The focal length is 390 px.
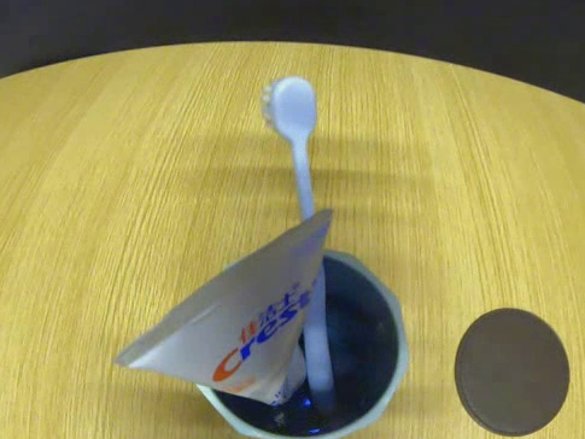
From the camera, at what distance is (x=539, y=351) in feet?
0.704

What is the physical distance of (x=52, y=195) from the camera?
0.295m

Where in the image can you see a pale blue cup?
(379,344)

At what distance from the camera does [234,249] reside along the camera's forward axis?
260 mm

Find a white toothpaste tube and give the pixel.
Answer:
(240, 326)

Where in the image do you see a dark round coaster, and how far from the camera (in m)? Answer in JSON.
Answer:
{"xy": [510, 370], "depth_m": 0.208}

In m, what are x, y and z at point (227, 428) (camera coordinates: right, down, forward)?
(-0.041, 0.136, 0.192)

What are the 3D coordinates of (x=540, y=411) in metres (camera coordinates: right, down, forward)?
(0.170, 0.138, 0.190)

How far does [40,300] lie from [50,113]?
0.267 m

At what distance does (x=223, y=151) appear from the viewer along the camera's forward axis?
1.031 feet

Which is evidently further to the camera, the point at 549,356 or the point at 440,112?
the point at 440,112

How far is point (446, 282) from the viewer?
24.7cm

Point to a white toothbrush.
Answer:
(297, 139)

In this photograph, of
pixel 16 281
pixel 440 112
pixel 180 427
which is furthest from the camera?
pixel 440 112

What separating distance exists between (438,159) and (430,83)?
0.129 metres

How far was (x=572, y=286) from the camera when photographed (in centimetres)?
24.5

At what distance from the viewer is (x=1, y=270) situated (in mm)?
256

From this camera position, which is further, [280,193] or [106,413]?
[280,193]

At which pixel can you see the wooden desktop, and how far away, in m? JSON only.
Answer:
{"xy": [29, 284], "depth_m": 0.247}

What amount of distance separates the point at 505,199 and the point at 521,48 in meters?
0.250

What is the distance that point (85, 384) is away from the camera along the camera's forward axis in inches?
8.01

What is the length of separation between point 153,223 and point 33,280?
11.1 cm
